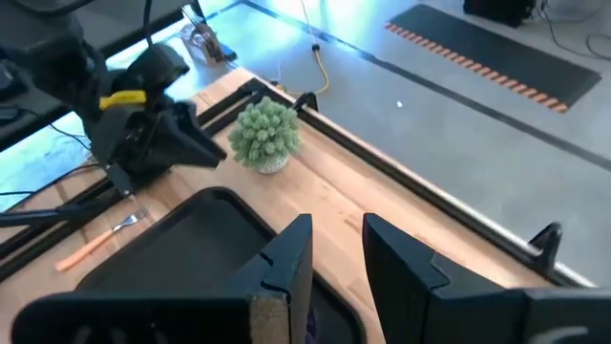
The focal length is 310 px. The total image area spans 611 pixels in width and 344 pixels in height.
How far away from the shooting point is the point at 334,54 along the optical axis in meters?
2.39

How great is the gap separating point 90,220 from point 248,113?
16.70 inches

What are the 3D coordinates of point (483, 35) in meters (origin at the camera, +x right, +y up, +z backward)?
(1.293, 1.030, -2.314)

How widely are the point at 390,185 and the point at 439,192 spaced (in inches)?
3.73

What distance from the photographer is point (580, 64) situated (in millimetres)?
2014

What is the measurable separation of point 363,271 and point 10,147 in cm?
99.9

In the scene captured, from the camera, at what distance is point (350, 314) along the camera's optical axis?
0.49 m

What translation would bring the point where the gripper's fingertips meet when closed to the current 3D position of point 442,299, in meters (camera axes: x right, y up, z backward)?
(0.013, -0.004, 0.053)

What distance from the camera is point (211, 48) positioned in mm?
2461

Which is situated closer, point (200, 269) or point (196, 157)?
point (196, 157)

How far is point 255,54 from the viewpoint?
2516 mm

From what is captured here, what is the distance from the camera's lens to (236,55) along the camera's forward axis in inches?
100.24

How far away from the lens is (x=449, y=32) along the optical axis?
2381 mm

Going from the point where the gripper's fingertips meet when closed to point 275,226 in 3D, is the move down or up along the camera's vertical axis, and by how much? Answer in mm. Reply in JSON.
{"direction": "down", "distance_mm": 89}

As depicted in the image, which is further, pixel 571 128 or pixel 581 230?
pixel 571 128

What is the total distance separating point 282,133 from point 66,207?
47.1 cm

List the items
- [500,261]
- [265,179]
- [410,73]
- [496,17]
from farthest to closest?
[496,17] > [410,73] > [265,179] > [500,261]

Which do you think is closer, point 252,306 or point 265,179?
point 252,306

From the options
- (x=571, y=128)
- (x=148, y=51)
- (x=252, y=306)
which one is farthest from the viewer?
(x=571, y=128)

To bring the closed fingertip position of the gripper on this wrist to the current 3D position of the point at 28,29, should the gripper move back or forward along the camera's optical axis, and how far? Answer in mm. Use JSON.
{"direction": "forward", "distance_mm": 143}

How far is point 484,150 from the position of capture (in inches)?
67.05

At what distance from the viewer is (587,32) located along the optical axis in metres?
2.21

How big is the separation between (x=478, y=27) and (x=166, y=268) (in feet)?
8.92

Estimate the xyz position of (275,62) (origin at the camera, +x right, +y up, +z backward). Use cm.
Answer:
(-28.4, 86.0, -241.9)

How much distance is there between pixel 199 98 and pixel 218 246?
0.47 metres

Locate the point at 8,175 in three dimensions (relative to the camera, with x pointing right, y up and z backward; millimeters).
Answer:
(-774, -7, -782)

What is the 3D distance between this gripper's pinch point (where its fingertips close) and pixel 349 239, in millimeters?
490
